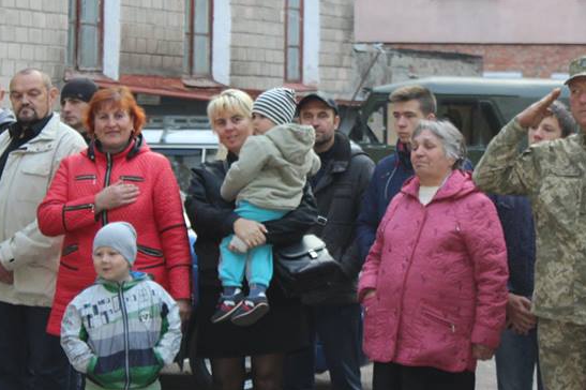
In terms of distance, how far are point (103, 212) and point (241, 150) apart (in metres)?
0.72

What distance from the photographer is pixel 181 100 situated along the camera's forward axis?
2102 centimetres

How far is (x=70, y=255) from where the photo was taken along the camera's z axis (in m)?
8.01

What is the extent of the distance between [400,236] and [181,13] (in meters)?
13.8

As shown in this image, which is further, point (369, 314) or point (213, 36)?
point (213, 36)

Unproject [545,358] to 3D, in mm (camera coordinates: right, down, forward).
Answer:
(1110, 718, 7322)

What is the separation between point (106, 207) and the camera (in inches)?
309

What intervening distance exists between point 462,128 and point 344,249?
14684mm

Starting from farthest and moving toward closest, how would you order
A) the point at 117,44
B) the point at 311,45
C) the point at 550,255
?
the point at 311,45
the point at 117,44
the point at 550,255

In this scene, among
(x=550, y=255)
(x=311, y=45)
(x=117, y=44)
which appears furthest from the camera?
(x=311, y=45)

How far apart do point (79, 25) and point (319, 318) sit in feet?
37.0

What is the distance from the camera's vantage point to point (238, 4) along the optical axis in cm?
2195

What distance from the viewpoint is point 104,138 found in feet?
26.4

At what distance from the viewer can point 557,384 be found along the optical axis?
7.28 meters

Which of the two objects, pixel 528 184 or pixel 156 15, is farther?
pixel 156 15

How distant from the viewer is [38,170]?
8479mm

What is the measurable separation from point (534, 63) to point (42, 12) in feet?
57.9

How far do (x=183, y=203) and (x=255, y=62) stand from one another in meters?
13.6

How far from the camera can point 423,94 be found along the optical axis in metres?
8.63

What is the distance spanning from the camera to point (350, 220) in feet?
29.6

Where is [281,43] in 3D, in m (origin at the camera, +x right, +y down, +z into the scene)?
(-0.16, -2.10, 23.07)

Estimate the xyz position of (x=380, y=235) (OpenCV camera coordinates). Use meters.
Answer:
(0.41, 0.19, 7.81)

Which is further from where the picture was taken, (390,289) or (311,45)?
(311,45)
